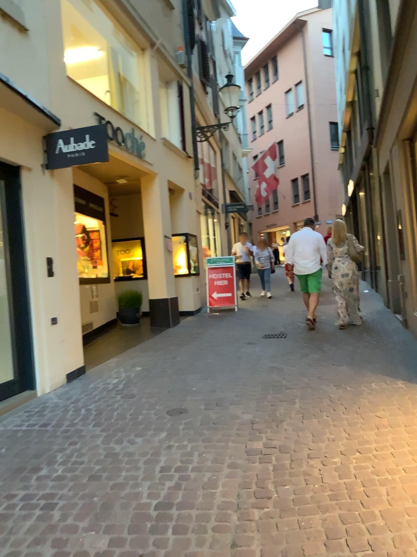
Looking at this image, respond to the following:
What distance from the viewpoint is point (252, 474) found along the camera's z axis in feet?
9.07

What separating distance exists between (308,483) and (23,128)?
4.13m

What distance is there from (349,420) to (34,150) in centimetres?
401

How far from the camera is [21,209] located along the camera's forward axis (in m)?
4.67

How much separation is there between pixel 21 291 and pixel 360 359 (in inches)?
140

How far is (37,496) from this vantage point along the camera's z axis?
2637 mm

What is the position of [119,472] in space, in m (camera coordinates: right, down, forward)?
(-0.55, 1.24, 2.89)

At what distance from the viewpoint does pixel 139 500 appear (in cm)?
255

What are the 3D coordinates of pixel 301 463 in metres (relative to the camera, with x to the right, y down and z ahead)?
(0.57, 1.16, 2.82)

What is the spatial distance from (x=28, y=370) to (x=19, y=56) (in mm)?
3022

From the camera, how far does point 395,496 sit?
2.35 metres

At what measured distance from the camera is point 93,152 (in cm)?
484

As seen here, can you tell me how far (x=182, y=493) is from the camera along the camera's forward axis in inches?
103

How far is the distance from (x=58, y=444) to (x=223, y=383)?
1.75 m

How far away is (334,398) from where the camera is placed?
12.7 ft

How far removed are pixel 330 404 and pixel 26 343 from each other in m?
2.92

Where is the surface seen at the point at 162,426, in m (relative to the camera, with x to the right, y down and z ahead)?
(-0.35, 1.19, 3.59)

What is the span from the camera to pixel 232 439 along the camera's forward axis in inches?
129
